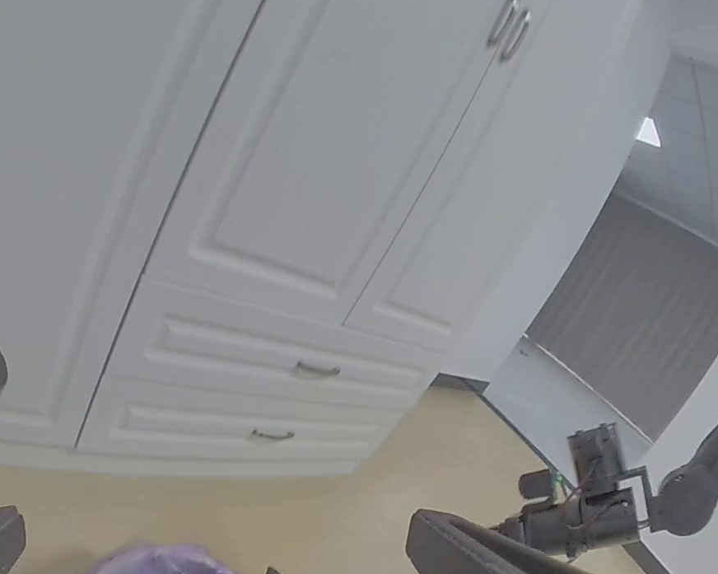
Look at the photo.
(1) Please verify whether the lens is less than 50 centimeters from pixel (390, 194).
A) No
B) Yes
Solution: A
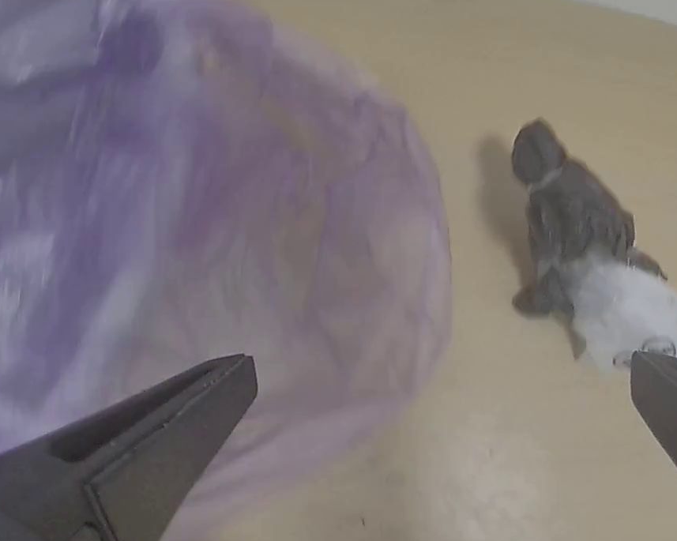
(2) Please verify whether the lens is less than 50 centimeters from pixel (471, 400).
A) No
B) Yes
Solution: B
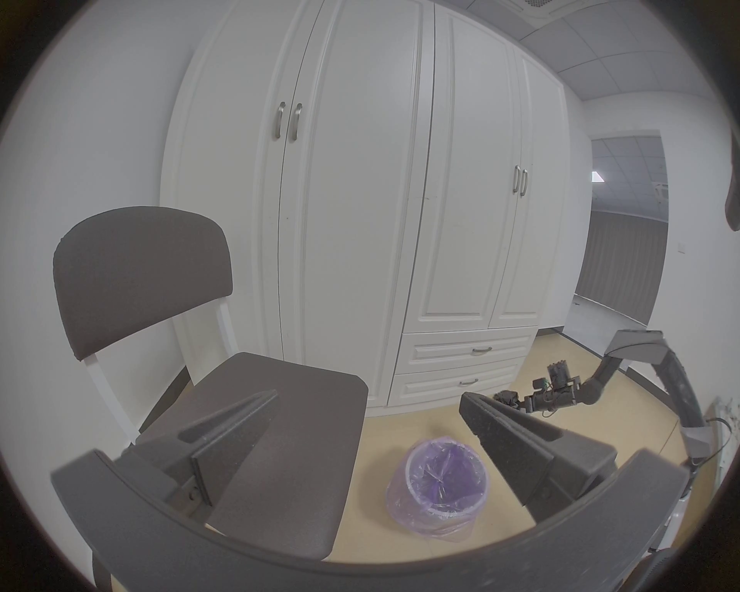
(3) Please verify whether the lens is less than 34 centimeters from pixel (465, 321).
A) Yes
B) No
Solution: B
